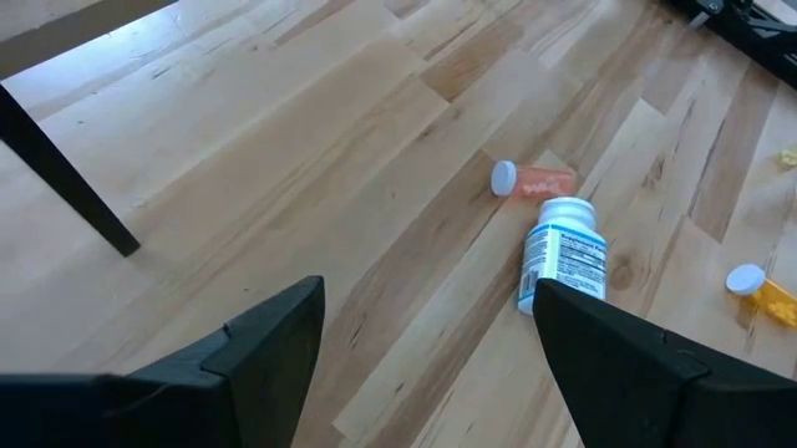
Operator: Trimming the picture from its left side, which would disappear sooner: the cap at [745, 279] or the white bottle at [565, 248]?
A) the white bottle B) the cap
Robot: A
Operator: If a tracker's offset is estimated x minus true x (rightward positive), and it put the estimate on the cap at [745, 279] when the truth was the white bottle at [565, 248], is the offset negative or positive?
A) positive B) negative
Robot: A
